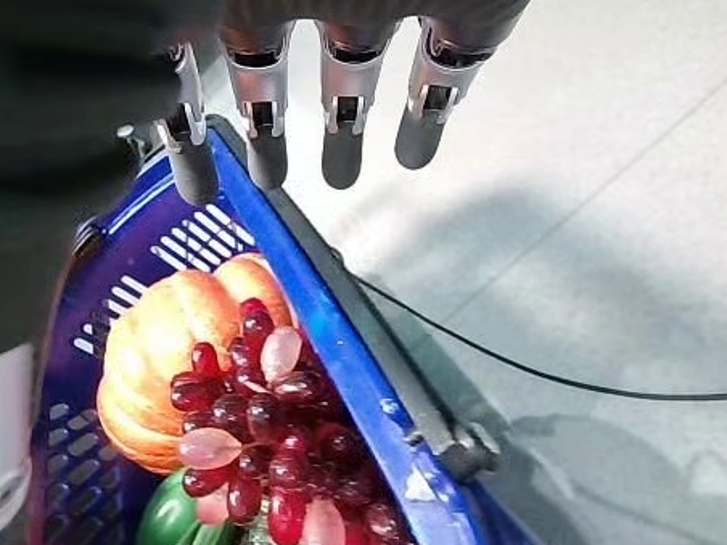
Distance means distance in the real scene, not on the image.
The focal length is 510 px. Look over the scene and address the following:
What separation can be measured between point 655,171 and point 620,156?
49 millimetres

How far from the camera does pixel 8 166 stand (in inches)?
1.88

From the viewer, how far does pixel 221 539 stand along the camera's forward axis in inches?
14.54

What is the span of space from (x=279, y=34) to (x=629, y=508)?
516 mm

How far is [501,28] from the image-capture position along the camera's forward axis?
114 millimetres

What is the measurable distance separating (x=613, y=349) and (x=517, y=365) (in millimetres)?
98

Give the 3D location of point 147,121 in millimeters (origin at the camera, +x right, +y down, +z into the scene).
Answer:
(-28, -20, 65)

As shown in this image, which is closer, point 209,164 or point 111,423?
point 209,164

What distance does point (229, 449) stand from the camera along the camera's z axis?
0.293 m

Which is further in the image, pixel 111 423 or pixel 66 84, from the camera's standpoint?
pixel 111 423

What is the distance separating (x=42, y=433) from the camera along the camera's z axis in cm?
38.8

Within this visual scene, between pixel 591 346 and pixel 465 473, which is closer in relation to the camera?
pixel 465 473

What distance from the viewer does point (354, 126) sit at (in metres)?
0.180

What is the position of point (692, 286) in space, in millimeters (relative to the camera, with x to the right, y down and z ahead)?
(349, 18, 595)

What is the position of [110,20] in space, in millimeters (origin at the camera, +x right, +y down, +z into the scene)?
(-26, -26, 52)

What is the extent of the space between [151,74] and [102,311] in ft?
1.533

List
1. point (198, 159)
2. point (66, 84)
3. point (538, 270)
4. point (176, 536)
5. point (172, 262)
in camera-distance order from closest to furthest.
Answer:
point (66, 84), point (198, 159), point (176, 536), point (172, 262), point (538, 270)

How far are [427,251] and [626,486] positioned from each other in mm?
381

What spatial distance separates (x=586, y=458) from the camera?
0.522 m

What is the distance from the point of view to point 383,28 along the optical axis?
13.3 cm

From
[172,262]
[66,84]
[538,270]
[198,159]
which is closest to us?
[66,84]

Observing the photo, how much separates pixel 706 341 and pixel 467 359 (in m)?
0.233

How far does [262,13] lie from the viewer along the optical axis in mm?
84
